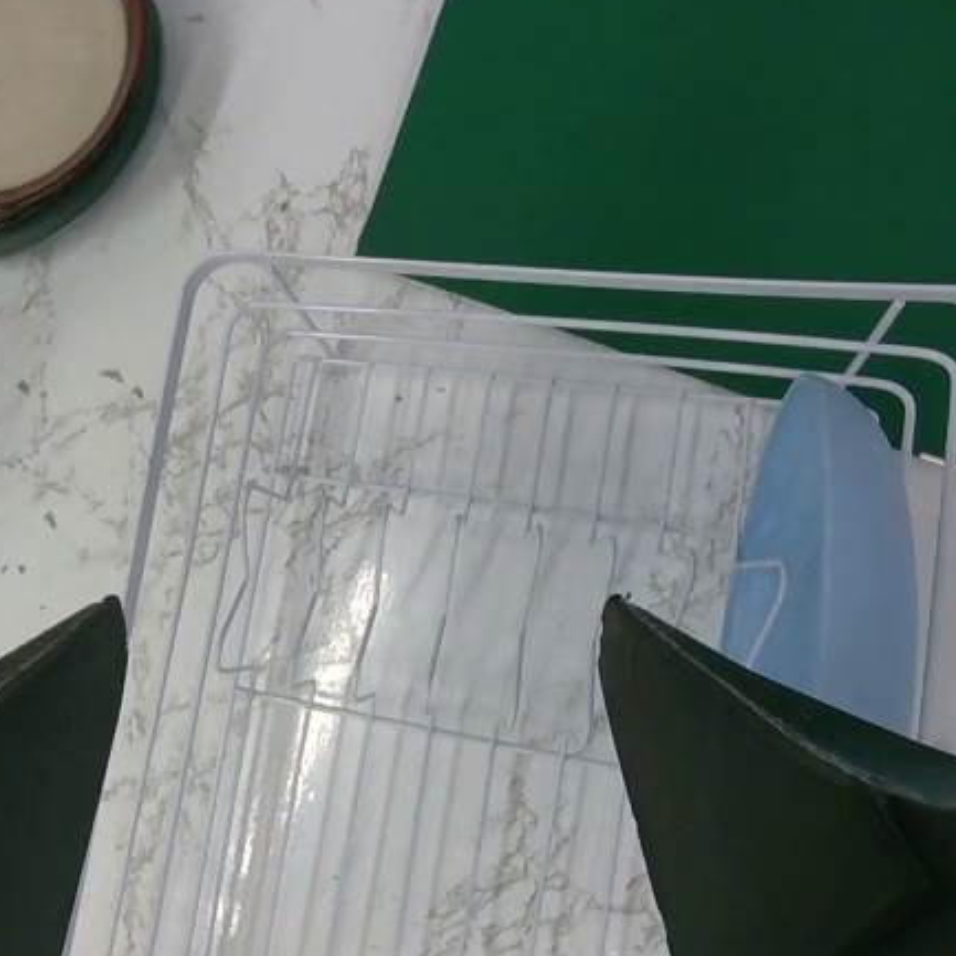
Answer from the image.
Q: how far are the fingertips from the dish rack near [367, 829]? Use metres. Format: JSON
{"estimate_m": 0.31}

What's the approach-axis offset to the light blue plate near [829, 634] from the fingertips? Use metres. Format: JSON
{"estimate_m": 0.03}

Looking at the image, is the light blue plate situated on the gripper's left or right? Format: JSON
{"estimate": "right"}

After a 0.55 meters push forward along its pointing axis, is the end effector still shy of the dark green board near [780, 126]? Format: JSON
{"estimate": false}

The dark green board on the left side of the tool? Format: JSON
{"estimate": false}

